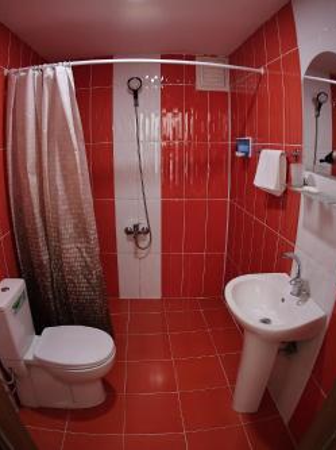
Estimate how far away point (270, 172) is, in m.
1.539
